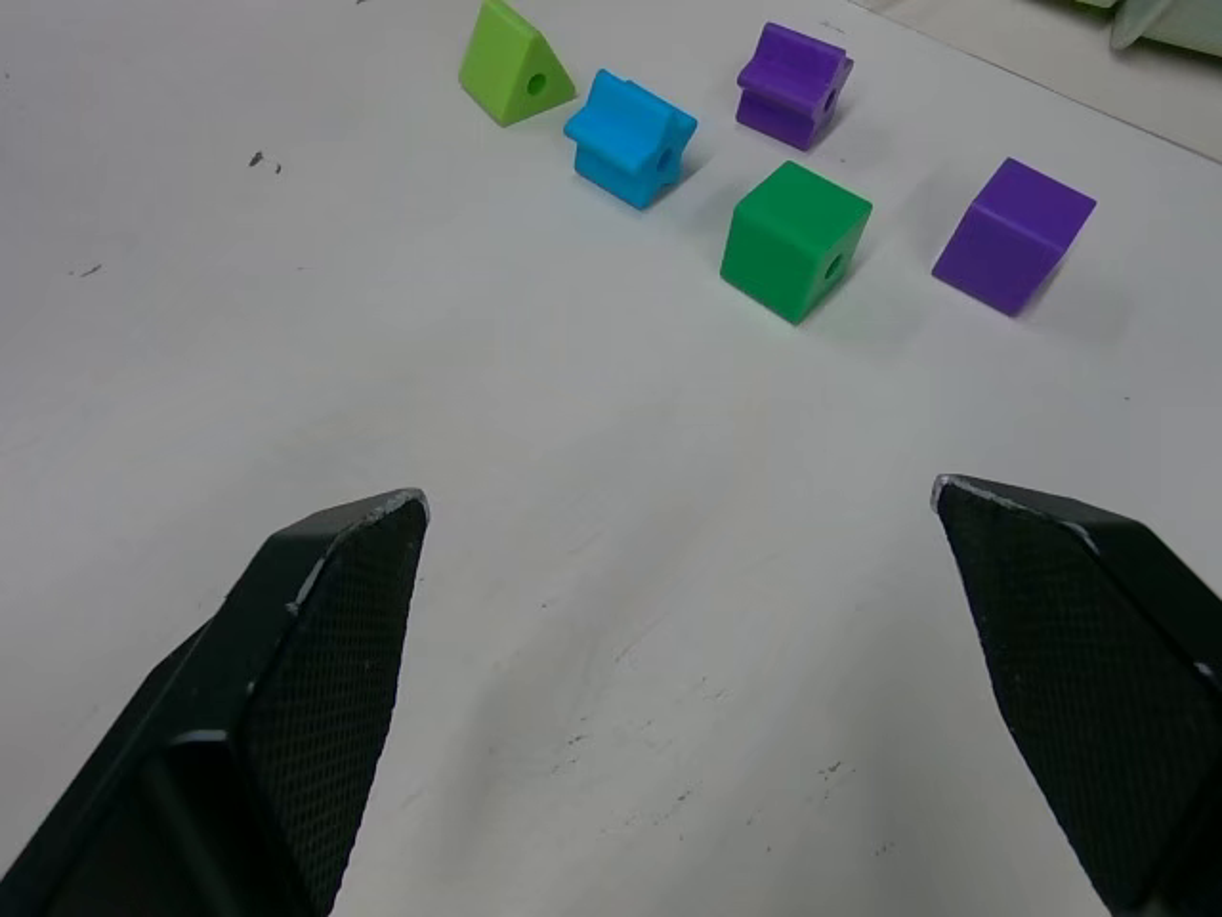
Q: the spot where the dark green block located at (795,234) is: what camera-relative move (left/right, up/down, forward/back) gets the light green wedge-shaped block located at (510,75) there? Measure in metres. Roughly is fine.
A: 0.08 right / 0.07 down / 0.05 back
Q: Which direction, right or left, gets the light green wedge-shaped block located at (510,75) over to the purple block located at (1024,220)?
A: right
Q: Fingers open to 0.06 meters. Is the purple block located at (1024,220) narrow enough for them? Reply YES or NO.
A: YES
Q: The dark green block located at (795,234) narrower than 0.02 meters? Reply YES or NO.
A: NO
